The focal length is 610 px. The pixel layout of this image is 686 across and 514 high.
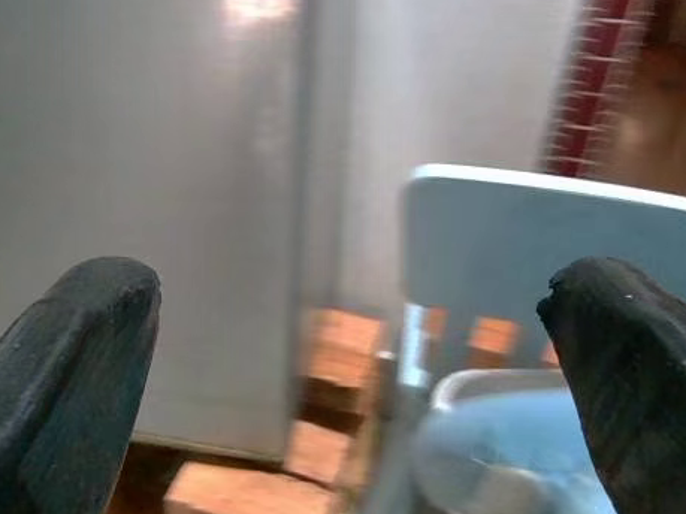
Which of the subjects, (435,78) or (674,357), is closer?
(674,357)

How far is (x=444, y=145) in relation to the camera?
3.172 feet

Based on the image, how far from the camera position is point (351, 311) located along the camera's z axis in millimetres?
1163

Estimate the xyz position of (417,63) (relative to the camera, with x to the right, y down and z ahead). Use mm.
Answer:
(112, -294, 917)

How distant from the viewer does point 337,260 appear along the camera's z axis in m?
1.007

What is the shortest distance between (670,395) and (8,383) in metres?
0.075

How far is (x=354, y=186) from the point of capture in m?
1.028

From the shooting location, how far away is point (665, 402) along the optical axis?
73 mm

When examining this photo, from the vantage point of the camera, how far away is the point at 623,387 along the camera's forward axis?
0.268 ft

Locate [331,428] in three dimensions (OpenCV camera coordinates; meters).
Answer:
(-0.020, 0.254, 0.894)

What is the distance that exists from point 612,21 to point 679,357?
919 mm

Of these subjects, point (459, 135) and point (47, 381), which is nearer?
point (47, 381)

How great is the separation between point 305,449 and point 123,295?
2.658 feet

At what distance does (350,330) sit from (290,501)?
282 mm

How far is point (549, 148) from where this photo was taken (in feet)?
3.093

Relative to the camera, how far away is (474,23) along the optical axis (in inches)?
34.78

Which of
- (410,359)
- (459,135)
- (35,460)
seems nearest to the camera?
(35,460)

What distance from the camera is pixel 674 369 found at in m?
0.072

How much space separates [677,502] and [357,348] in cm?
87.5

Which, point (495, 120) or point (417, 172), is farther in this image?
point (495, 120)

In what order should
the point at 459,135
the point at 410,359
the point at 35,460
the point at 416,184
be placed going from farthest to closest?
the point at 459,135 > the point at 410,359 > the point at 416,184 > the point at 35,460

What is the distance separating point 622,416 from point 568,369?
0.015 meters

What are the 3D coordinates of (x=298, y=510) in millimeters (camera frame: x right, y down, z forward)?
(-60, 331, 786)
